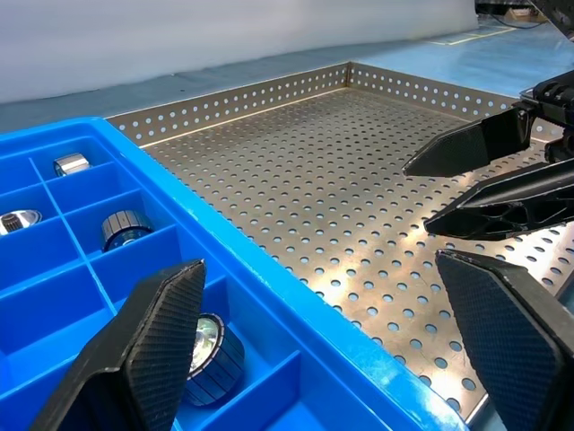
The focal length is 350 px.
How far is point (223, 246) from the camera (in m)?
0.167
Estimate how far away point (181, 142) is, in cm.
41.4
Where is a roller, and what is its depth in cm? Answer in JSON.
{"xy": [213, 358], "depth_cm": 14.7}
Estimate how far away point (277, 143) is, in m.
0.408
